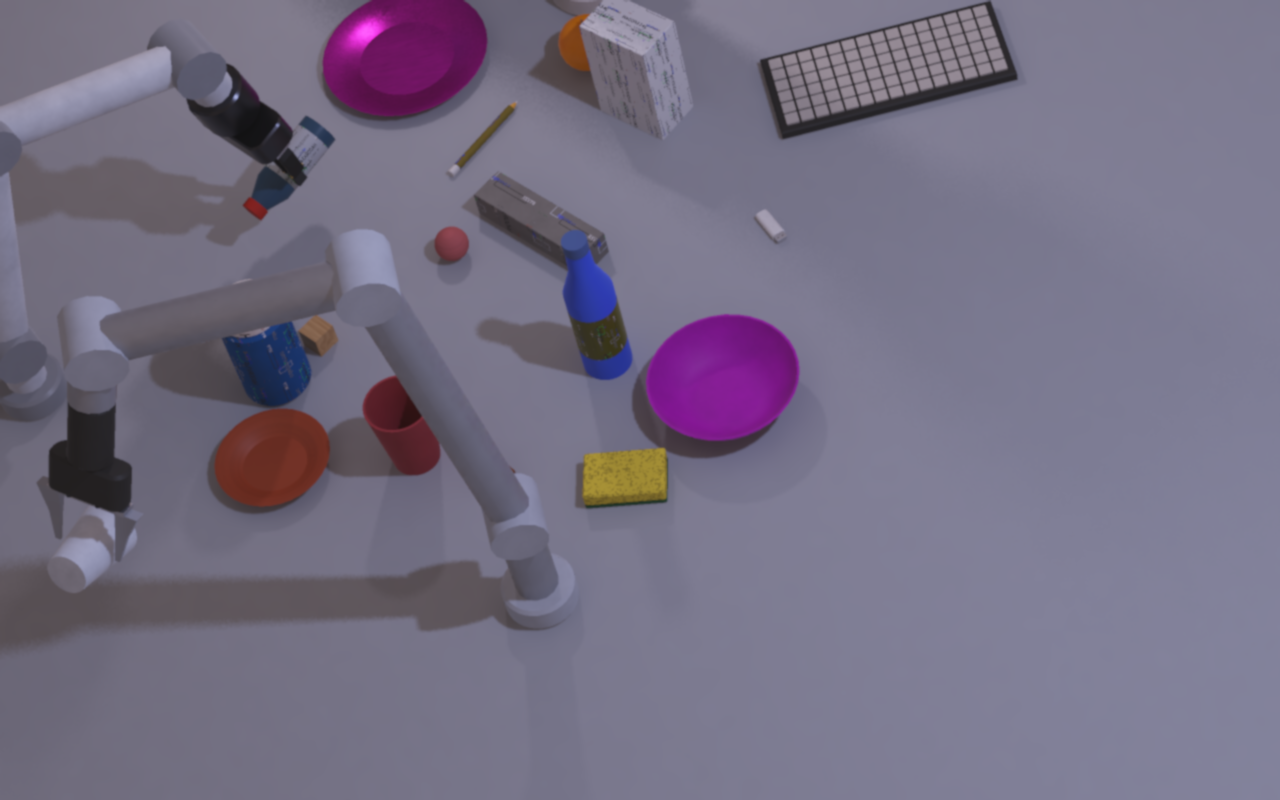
Please report the distance between the lens and the plate at pixel (404, 54). around 4.09 m
How much distance separates the camera from the spot at (322, 125)? around 4.04 m
Estimate the camera's range to the block at pixel (318, 335). around 3.80 m
How far off is the bottle at pixel (278, 182) from whoever took this picture? around 3.85 m
